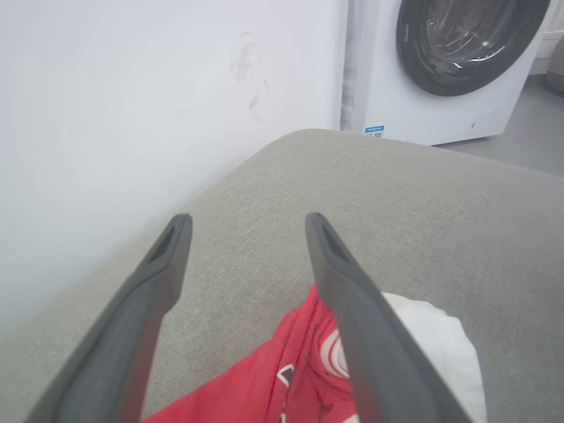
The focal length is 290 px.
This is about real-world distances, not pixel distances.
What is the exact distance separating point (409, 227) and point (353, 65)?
71.2 centimetres

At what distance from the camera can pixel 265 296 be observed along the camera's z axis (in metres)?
0.268

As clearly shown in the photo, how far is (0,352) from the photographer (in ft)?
0.775

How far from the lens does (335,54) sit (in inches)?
30.61

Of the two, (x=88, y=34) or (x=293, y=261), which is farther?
(x=88, y=34)

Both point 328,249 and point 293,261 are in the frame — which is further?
point 293,261

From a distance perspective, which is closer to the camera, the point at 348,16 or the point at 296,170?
the point at 296,170

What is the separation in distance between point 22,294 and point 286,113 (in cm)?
61.3

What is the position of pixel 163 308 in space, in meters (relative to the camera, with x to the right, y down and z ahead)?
(-0.033, 0.027, 0.077)

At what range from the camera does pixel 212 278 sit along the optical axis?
0.950ft

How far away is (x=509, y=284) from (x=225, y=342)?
0.263m

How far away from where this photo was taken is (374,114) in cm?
110.1

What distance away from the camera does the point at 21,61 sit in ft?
0.965

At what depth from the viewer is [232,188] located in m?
0.439

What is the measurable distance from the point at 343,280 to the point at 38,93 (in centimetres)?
42.5

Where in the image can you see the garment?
[284, 375]

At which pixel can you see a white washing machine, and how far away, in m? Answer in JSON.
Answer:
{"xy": [414, 111], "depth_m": 1.008}

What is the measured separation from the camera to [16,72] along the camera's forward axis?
29.4cm

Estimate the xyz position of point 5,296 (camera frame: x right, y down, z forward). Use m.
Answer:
(-0.379, 0.118, 0.358)
